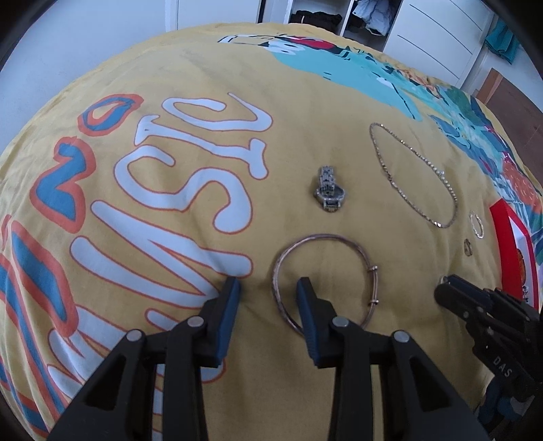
If I'm looking through this camera, how far away is the silver watch located at 328,191, in centimeters? -> About 14.6 centimeters
What distance is pixel 215,241 from the camera at, in centimeters? -> About 11.3 centimeters
Pick the nearer of pixel 396,172 and pixel 194,327. -> Pixel 194,327
Give me the range from the camera to pixel 186,240. Measure in centimeters. -> About 10.8 centimeters
Find the distance between pixel 215,241 and the silver watch located at 328,191. Measure in centimeters. -> About 8.7 centimeters
